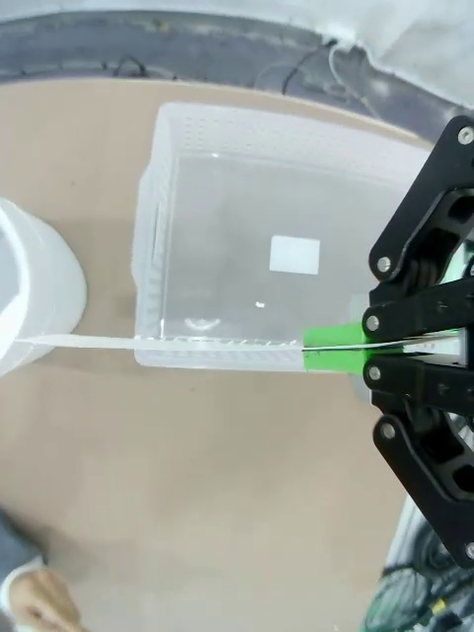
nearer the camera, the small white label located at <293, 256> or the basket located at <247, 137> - the basket
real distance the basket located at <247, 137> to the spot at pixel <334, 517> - 42 centimeters
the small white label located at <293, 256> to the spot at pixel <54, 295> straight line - 22 centimeters
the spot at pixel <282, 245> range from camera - 35 centimeters
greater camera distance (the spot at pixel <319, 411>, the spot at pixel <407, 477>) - the spot at pixel <319, 411>
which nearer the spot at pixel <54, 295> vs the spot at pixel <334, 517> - the spot at pixel <54, 295>
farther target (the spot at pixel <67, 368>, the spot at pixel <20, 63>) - the spot at pixel <20, 63>
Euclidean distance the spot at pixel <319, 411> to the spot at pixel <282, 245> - 17 centimeters
